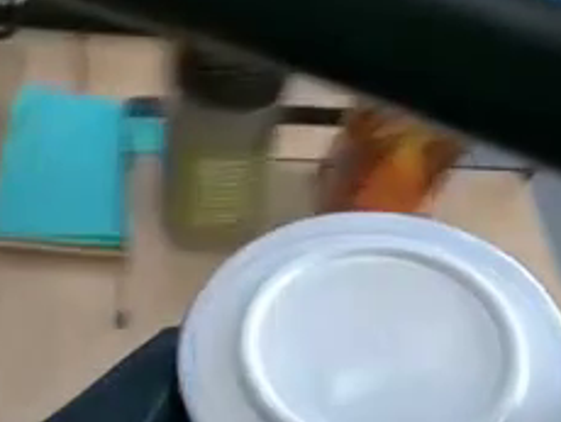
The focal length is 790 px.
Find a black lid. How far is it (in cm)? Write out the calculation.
Pixel: (235, 84)
Edge pixels: (177, 68), (279, 93)
Size in pixels = √((279 − 177)² + (93 − 68)²) = 105 px
Actual size ≈ 3.6 cm
Depth = focal length × actual size / size in pixels = 790 × 3.6 / 105 = 27.1 cm
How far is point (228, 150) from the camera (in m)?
0.29
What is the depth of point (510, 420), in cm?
8.3
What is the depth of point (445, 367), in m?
0.09
